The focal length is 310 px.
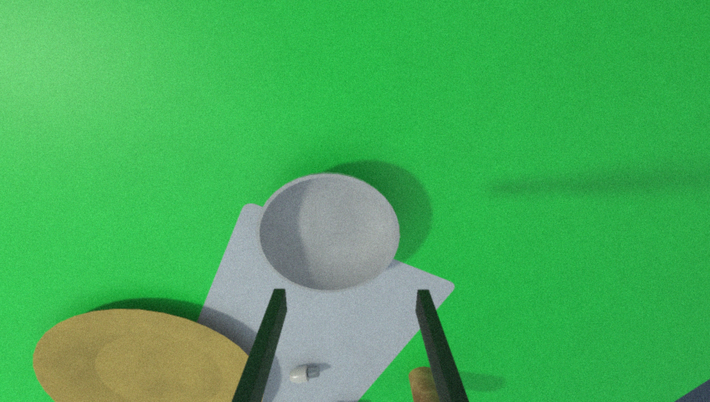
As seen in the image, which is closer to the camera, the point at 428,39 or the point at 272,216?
the point at 428,39

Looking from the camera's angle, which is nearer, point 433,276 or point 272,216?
point 272,216

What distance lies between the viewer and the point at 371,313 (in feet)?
1.13

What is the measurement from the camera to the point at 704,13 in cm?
21.9

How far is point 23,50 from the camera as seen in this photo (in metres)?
0.21

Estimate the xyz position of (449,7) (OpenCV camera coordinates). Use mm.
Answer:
(64, -131, 211)

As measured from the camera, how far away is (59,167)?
0.826 ft

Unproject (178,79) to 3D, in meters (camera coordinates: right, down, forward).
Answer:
(-0.127, -0.088, 0.225)

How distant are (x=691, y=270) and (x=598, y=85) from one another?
0.26 m

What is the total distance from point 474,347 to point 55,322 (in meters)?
0.47

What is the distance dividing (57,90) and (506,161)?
35.1 centimetres

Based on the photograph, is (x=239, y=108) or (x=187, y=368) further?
(x=187, y=368)

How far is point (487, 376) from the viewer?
1.344ft

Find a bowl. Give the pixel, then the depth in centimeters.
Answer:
[327,232], 28.7 centimeters

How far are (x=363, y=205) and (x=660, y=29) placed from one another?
0.825 ft

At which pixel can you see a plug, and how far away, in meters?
(304,373), 0.368 meters

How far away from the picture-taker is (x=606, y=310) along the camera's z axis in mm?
359

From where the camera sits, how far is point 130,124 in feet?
0.78

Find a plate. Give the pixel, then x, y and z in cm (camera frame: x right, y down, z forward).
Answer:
[136,359], at (-25.1, 18.3, 35.8)

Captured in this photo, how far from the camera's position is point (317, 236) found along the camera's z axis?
0.948 feet
